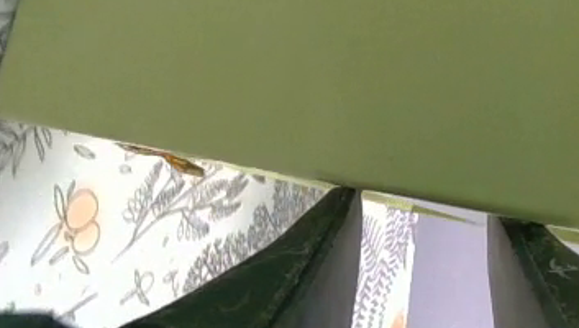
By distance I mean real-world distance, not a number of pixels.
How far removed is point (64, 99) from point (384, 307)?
0.307 metres

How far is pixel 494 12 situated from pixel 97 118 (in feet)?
0.251

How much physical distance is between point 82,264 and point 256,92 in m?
0.077

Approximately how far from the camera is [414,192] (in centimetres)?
12.2

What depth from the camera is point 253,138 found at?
131 millimetres

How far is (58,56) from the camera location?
0.145 metres

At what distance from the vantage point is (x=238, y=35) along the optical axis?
13.1 cm

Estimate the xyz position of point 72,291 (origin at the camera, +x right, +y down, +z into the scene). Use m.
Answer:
(-0.049, 0.030, 0.182)

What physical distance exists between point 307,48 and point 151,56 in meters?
0.030

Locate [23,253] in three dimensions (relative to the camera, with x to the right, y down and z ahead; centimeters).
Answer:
(-5.5, 1.9, 16.6)

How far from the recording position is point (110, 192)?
0.611 feet

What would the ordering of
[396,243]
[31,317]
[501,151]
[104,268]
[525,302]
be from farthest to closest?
1. [396,243]
2. [104,268]
3. [501,151]
4. [525,302]
5. [31,317]

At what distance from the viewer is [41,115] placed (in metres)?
0.146

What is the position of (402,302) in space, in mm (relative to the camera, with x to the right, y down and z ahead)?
(73, 88, 451)

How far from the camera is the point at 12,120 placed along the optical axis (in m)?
0.149

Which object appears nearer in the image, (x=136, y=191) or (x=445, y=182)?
(x=445, y=182)

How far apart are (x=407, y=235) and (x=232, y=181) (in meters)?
0.222

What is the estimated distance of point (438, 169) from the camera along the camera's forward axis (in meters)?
0.119

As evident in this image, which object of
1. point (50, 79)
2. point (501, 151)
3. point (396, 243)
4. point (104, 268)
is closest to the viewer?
point (501, 151)

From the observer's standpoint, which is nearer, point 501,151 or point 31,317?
point 31,317

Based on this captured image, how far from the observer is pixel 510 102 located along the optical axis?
114 mm

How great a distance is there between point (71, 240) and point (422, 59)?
0.325 ft
